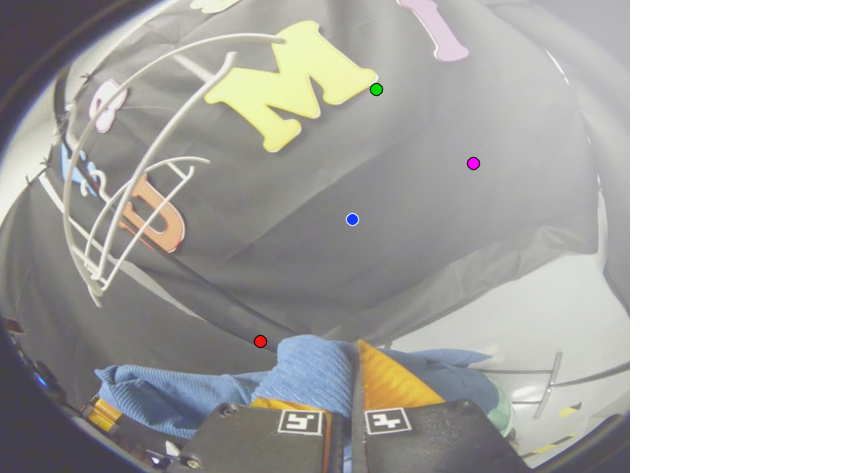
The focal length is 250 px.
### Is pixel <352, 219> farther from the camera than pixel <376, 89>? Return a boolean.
true

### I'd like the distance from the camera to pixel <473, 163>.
595mm

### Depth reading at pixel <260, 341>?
973mm

